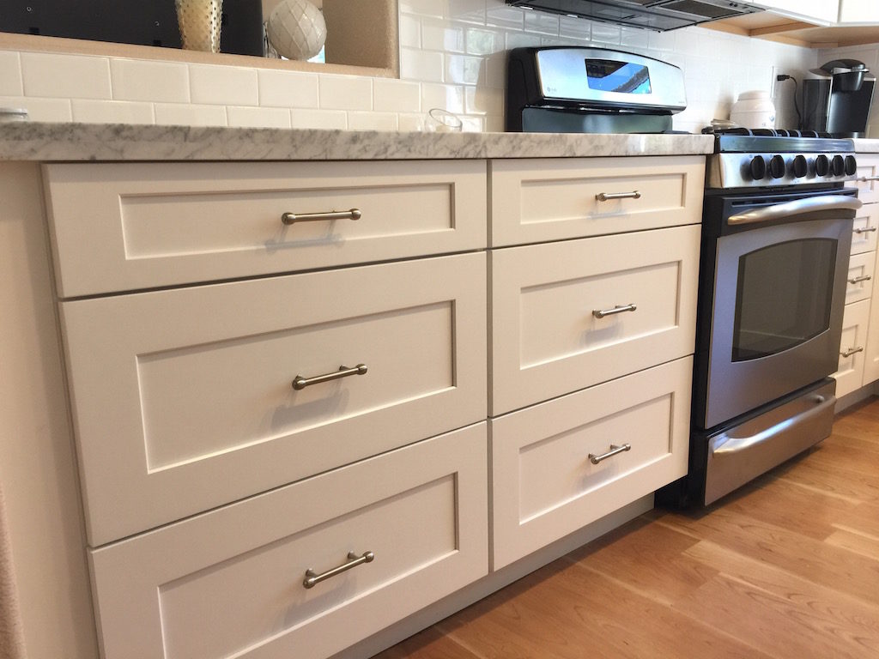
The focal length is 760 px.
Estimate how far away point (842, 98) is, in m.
2.936
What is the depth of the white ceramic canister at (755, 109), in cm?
265.2
